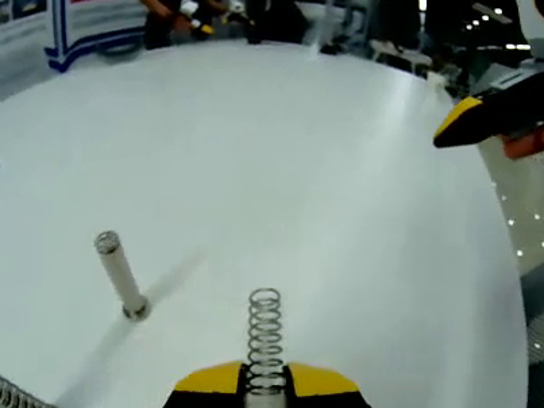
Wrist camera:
> For this image, determine the depth of the white counter near (x=269, y=143).
32.2 cm
> depth from camera for the point at (x=49, y=233)
17.6 cm
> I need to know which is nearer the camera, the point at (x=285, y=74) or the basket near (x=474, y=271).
not in view
